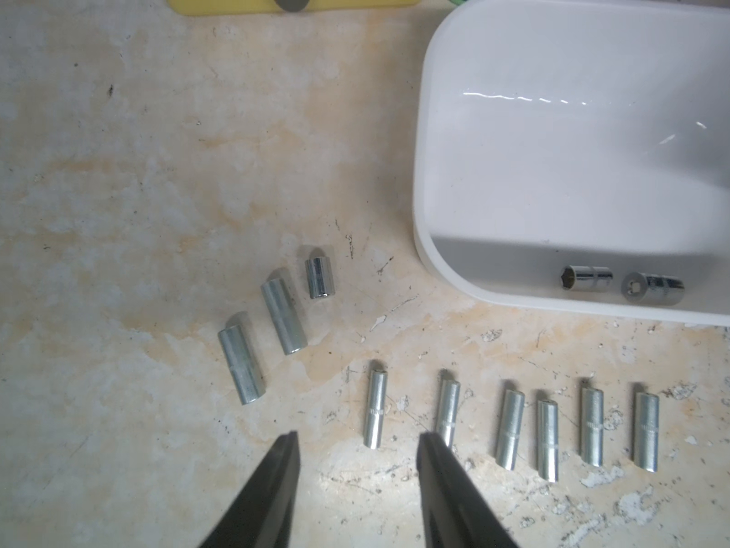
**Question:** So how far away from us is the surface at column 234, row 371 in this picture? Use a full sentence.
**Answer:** The depth of the surface at column 234, row 371 is 200 millimeters.

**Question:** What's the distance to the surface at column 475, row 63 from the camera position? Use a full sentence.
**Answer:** The range from the camera to the surface at column 475, row 63 is 212 millimeters.

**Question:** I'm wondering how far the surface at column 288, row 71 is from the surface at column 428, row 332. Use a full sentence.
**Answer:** distance from the surface at column 428, row 332 to the surface at column 288, row 71 is roughly 212 millimeters

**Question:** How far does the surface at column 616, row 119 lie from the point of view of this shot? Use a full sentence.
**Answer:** In camera coordinates, the surface at column 616, row 119 has a depth of 232 millimeters.

